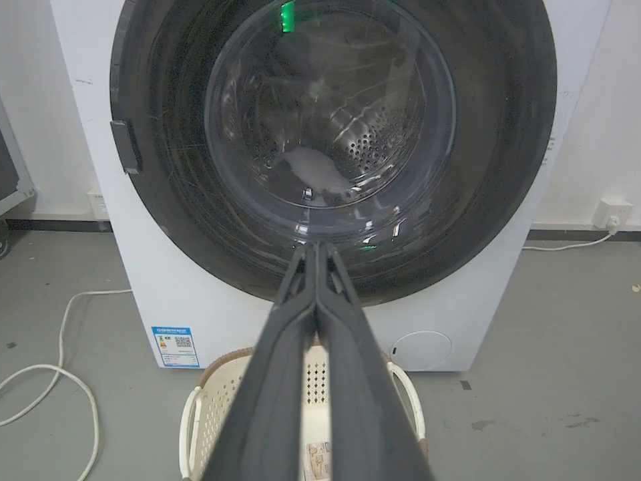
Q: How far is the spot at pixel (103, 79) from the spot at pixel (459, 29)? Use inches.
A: 15.5 inches
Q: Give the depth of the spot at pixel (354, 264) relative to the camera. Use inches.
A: 17.8 inches
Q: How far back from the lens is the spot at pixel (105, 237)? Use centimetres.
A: 108.1 centimetres
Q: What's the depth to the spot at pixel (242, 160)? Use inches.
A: 17.4 inches
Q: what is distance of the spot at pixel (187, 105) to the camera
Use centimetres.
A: 37.5 centimetres
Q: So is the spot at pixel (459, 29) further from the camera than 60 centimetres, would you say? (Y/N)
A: N
